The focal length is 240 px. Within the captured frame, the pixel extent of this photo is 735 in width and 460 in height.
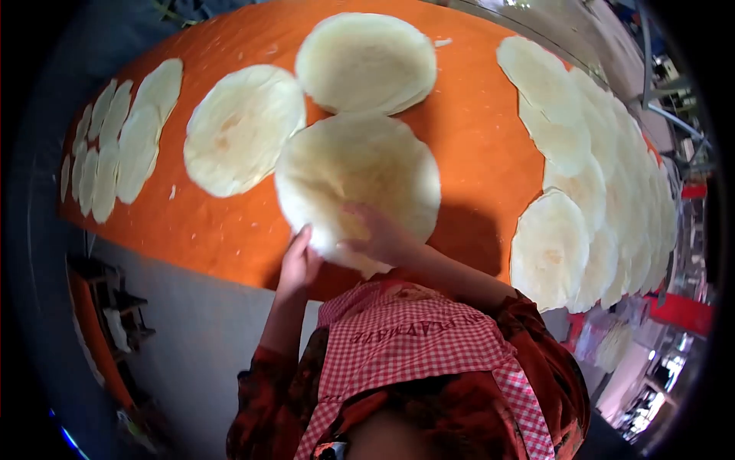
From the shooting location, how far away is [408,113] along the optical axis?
525mm

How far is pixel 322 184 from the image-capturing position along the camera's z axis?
1.551 ft

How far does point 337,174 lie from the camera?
20.42 inches

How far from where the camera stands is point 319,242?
15.67 inches

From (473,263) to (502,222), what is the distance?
14.2 cm

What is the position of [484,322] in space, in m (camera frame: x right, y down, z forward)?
(0.156, 0.117, 0.259)

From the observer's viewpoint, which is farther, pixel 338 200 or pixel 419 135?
pixel 419 135

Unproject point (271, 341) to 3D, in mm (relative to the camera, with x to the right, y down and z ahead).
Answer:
(-156, 184, 343)

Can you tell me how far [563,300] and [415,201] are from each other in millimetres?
655

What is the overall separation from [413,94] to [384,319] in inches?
20.09

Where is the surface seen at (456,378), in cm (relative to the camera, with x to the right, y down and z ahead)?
(8.7, 13.8, 17.8)

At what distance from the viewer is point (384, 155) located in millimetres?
527

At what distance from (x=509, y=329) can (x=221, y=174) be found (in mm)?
676

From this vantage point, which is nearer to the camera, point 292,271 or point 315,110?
point 292,271

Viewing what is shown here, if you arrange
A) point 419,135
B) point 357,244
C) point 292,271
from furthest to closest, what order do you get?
point 419,135
point 292,271
point 357,244

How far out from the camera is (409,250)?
0.36m

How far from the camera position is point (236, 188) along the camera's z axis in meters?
0.52

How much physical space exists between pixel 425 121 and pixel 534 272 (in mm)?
540

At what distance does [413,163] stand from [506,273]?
401 millimetres

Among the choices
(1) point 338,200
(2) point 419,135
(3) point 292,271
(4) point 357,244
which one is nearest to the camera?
(4) point 357,244

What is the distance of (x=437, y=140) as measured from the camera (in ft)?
1.76

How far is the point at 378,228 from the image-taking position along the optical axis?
362 mm

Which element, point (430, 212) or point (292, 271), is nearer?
point (292, 271)
